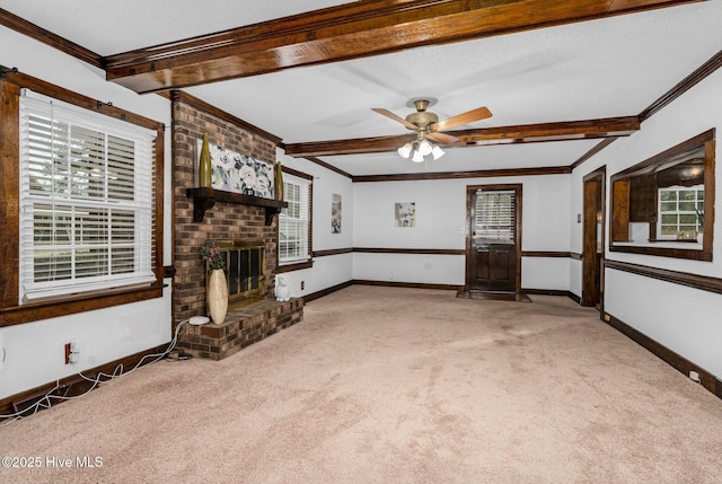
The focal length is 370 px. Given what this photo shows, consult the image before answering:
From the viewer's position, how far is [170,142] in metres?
3.53

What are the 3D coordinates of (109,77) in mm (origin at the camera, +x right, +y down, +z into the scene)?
(-1970, -1293, 2908)

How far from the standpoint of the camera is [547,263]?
7164mm

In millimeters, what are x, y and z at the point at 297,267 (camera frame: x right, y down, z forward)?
(-1010, 411, 5871)

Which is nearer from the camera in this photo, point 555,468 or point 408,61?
point 555,468

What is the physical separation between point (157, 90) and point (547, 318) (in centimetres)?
532

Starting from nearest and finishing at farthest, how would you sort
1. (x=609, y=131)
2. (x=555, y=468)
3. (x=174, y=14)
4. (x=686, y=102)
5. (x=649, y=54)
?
(x=555, y=468) < (x=174, y=14) < (x=649, y=54) < (x=686, y=102) < (x=609, y=131)

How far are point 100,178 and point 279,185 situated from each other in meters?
2.17

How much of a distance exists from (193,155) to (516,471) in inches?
144

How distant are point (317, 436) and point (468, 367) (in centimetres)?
165

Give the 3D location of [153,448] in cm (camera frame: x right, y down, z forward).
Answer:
(-112, 112, 200)

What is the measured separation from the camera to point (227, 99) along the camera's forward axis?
3.73 meters

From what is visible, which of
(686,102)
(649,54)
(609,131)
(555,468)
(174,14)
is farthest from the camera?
(609,131)

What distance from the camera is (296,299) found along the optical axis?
15.9 feet

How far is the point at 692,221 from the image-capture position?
5105 mm

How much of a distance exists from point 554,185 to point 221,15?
6.61 metres

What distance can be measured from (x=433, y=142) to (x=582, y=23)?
7.67ft

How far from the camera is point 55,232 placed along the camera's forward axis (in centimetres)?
264

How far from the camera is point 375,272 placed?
8234 mm

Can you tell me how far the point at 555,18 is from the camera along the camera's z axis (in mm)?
2051

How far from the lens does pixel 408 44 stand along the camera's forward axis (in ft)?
7.66

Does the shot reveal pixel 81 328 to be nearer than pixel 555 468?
No
